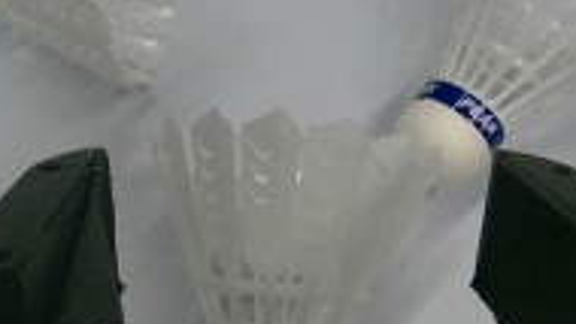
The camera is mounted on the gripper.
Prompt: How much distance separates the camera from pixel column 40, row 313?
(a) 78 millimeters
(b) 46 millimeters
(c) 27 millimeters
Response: (a)

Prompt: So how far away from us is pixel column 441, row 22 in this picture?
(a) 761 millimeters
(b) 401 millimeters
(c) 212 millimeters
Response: (c)

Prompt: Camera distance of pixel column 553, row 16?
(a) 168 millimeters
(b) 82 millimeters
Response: (a)

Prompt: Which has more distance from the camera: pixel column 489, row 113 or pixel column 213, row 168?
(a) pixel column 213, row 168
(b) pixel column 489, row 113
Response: (b)

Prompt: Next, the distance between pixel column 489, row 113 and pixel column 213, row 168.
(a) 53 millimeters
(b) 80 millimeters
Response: (b)

